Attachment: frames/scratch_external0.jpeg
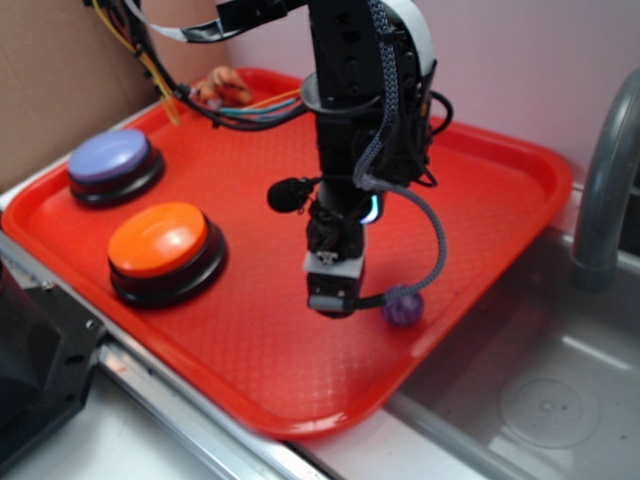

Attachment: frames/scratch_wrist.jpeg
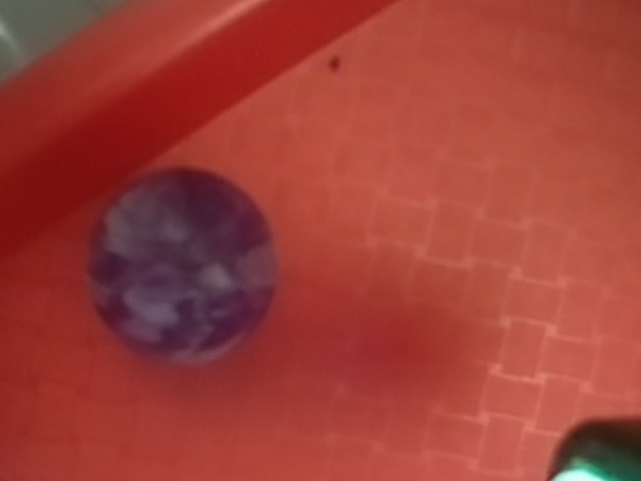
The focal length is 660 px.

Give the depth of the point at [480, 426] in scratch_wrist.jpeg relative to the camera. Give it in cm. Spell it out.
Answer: Twelve centimetres.
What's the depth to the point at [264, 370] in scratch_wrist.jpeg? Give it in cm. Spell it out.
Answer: Twelve centimetres.
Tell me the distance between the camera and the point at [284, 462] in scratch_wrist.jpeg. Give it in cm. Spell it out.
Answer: Twelve centimetres.
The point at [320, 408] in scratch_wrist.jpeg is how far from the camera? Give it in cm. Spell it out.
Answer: Twelve centimetres.
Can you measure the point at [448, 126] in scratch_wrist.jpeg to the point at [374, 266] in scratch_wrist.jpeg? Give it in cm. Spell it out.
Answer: Three centimetres.
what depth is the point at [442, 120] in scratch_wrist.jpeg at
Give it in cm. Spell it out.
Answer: Twelve centimetres.
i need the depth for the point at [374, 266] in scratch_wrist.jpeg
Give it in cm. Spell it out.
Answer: Twelve centimetres.
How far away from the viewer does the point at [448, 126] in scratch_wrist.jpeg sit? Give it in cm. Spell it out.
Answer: Twelve centimetres.
